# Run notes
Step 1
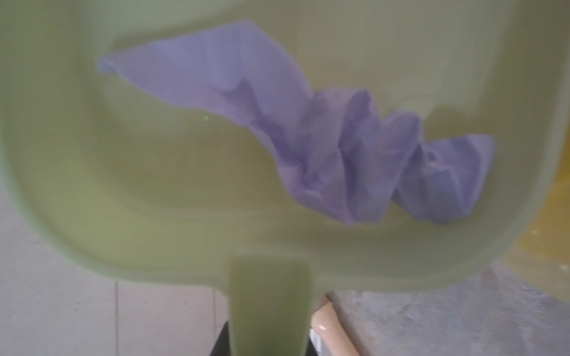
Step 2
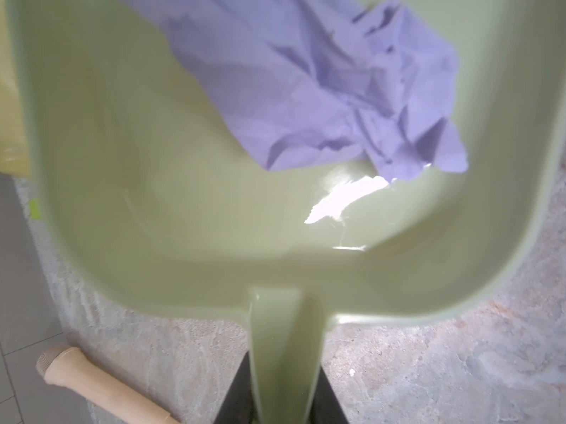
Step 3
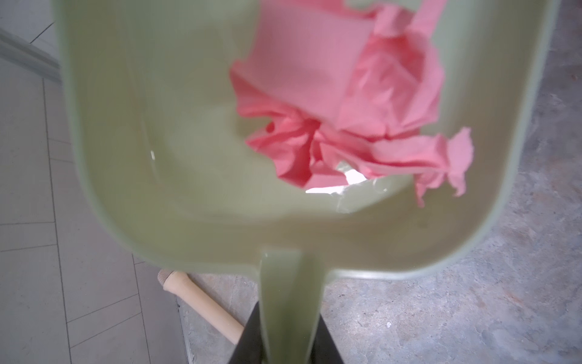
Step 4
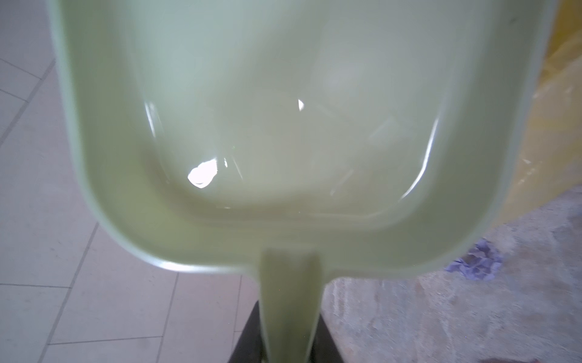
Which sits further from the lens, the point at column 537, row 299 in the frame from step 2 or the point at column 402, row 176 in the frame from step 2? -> the point at column 537, row 299 in the frame from step 2
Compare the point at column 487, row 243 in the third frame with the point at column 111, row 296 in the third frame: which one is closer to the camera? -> the point at column 487, row 243 in the third frame
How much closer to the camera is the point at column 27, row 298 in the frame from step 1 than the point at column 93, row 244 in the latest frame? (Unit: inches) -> 2.4 inches
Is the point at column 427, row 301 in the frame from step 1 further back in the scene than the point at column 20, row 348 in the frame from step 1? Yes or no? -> yes
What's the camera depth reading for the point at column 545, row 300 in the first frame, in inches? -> 11.1 inches
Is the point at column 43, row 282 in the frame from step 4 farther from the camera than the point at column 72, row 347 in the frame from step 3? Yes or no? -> no
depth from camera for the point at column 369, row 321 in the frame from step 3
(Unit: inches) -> 13.9 inches
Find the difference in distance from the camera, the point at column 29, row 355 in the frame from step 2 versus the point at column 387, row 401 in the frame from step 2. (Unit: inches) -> 2.9 inches
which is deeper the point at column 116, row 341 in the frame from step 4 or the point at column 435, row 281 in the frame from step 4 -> the point at column 435, row 281 in the frame from step 4
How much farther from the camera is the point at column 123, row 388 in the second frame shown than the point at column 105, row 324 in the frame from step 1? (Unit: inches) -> 1.8 inches
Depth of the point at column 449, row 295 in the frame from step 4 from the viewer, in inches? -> 12.5 inches
